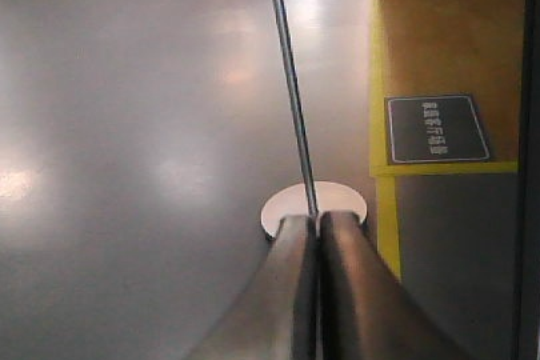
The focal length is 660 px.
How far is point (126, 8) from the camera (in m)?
3.66
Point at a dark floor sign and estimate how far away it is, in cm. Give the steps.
Position in the image: (436, 130)
Edge pixels: (388, 130), (482, 127)
Span in the image = √((482 − 388)² + (130 − 127)²) = 94 px
Real span ≈ 29.0 cm
Depth = focal length × real span ÷ span in the image = 660 × 29.0 ÷ 94 = 203.6 cm
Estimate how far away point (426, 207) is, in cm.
170.8
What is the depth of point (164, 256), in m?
1.63
